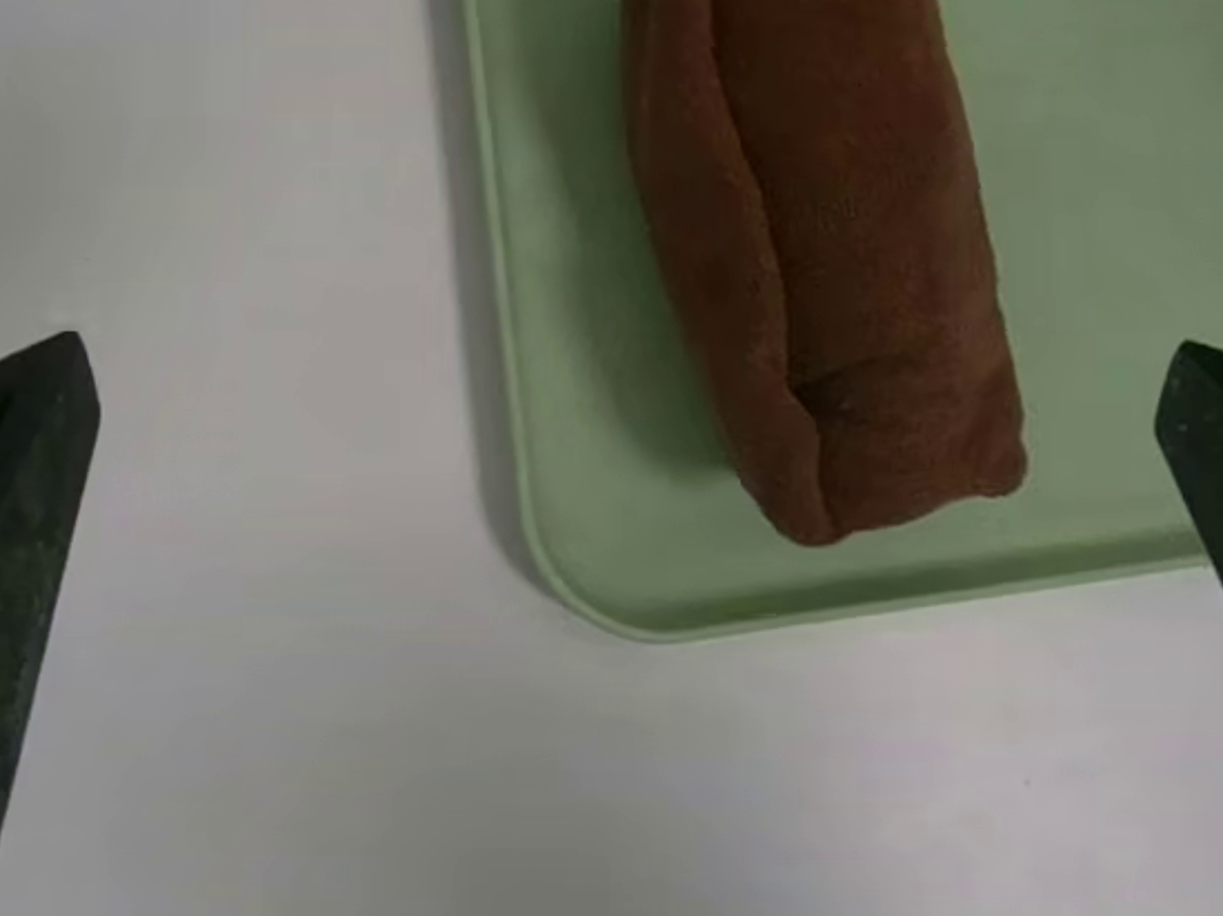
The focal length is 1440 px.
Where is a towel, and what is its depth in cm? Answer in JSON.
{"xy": [817, 207], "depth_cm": 27.8}
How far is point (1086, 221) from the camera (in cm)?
34.6
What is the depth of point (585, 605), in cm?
32.6
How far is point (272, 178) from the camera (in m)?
0.321
